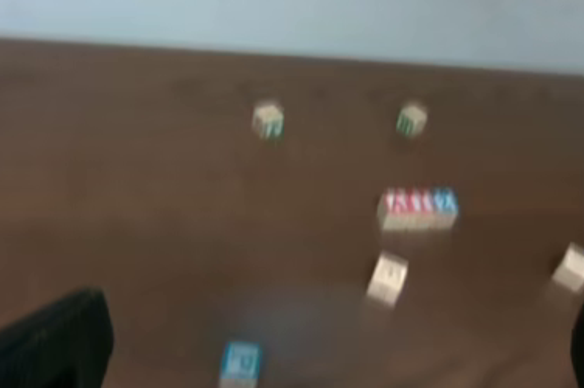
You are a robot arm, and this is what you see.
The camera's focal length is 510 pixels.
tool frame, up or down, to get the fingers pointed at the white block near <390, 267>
Down.

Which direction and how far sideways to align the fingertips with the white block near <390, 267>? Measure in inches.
Right 2.1 inches.

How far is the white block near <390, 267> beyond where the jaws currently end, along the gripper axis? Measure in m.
Around 0.334 metres.

